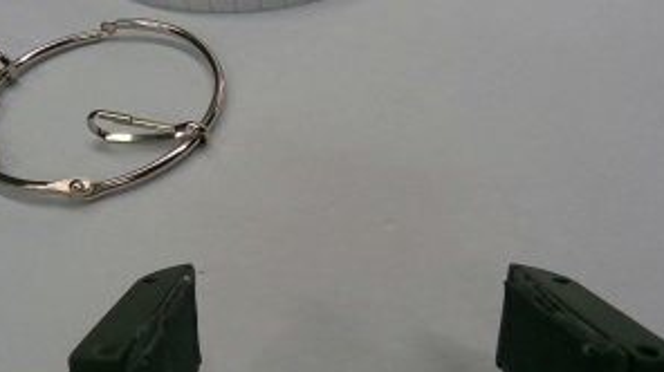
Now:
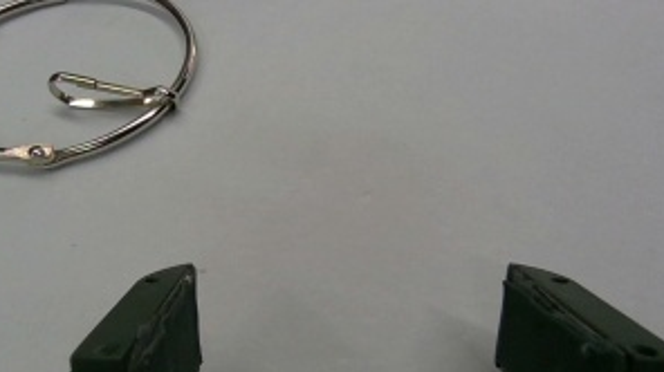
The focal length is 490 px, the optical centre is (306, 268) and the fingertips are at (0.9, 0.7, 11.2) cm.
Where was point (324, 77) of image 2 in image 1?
[346, 107]
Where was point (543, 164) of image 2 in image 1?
[557, 181]
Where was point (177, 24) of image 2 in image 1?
[206, 60]
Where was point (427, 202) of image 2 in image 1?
[442, 222]
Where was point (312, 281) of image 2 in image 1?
[331, 301]
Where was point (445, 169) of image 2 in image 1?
[461, 190]
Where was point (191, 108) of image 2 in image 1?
[220, 141]
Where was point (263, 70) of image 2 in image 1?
[288, 103]
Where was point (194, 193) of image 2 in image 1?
[223, 223]
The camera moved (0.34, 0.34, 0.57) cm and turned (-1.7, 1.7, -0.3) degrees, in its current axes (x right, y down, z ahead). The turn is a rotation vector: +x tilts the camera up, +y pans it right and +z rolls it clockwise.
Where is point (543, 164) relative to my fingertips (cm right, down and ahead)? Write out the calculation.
Match in image 1: (557, 181)
Lens distortion: small
Corrected for the turn = (557, 181) rotated by (1.7, -1.7, 0.3) degrees = (541, 169)
Parallax in y = 169 - 164 = 5 px, too small to triangulate
Depth ~ 14.1 cm
Right of the camera = (x - centre x) * depth / focal length = (543 - 306) * 14.1 / 490 = 6.8 cm
Down from the camera = (y - centre y) * depth / focal length = (164 - 268) * 14.1 / 490 = -3.0 cm
From the fingertips = (right, down, depth) - fingertips = (6.8, -3.0, 14.1) - (0.9, 0.7, 11.2) = (5.9, -3.7, 2.9) cm
Would closing now pinch that exact spot? no
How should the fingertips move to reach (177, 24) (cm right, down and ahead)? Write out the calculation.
Match in image 1: (206, 60)
Lens distortion: small
Corrected for the turn = (206, 60) rotated by (1.7, -1.7, 0.3) degrees = (190, 41)
Parallax in y = 41 - 24 = 17 px
Pixels from centre = 41 - 268 = -227 px
Depth = (focal length * move down - pixels from centre * move ahead) / parallax = (490 * 0.34 - (-227) * 0.57) / 17 = (166.6 - (-129.39)) / 17 = 295.99 / 17 = 17.4 cm
Right of the camera = (x - centre x) * depth / focal length = (177 - 306) * 17.4 / 490 = -4.6 cm
Down from the camera = (y - centre y) * depth / focal length = (24 - 268) * 17.4 / 490 = -8.7 cm
From the fingertips = (right, down, depth) - fingertips = (-4.6, -8.7, 17.4) - (0.9, 0.7, 11.2) = (-5.5, -9.4, 6.2) cm
Would closing now pinch that exact spot? no
